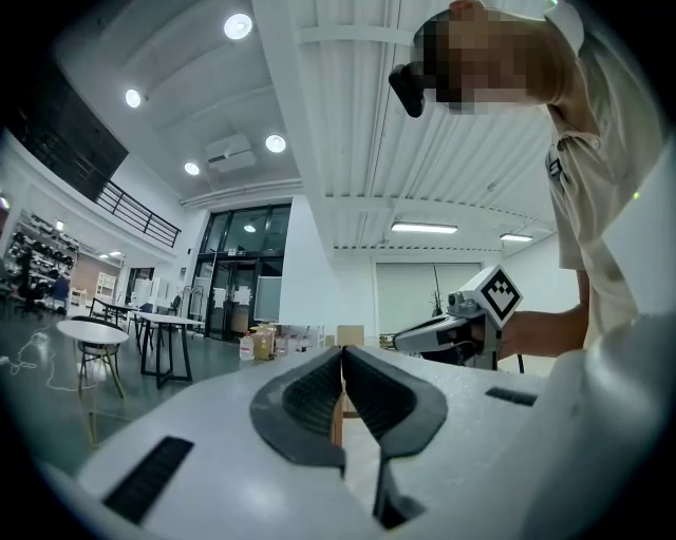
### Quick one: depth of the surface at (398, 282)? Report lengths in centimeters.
roughly 363.1 centimeters

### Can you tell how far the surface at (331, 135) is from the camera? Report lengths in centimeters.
roughly 121.3 centimeters

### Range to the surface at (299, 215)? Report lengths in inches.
roughly 158.0 inches

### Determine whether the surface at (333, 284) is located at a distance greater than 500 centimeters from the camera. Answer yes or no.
no

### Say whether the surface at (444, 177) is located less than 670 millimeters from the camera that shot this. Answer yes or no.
no

